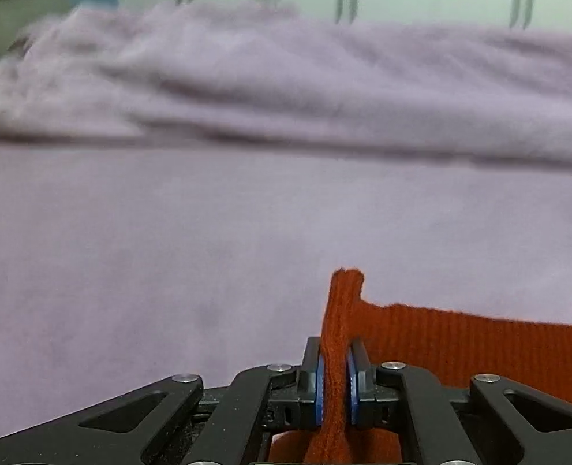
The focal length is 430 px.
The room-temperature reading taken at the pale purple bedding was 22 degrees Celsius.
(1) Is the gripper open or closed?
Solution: Closed, pinching some fabric.
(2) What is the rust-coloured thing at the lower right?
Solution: It is a piece of rust-coloured fabric, possibly a garment.
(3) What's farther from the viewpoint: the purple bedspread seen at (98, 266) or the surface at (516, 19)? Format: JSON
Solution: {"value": "surface at (516, 19)"}
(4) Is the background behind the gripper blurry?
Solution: Yes, it is.
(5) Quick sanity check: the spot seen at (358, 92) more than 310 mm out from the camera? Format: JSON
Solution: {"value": true}
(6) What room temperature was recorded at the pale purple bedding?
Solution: The recorded room temperature was 22 degrees Celsius.
